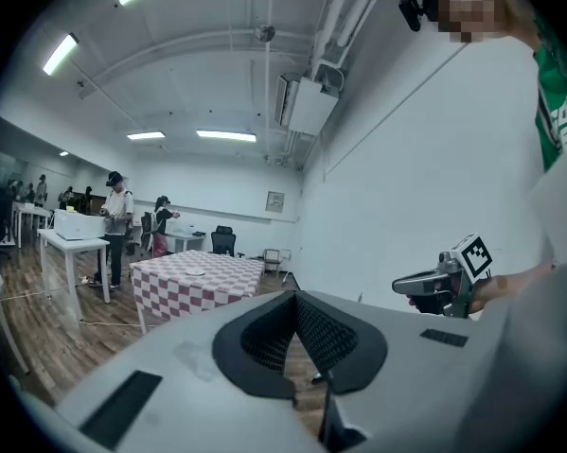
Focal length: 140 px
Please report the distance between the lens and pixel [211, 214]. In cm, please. 376.7 cm
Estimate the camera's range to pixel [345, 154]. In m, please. 1.530 m
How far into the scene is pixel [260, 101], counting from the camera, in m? 2.081 m
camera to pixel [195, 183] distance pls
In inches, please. 143.4 in
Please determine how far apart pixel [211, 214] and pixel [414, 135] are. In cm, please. 424.2 cm
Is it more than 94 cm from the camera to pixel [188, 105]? yes
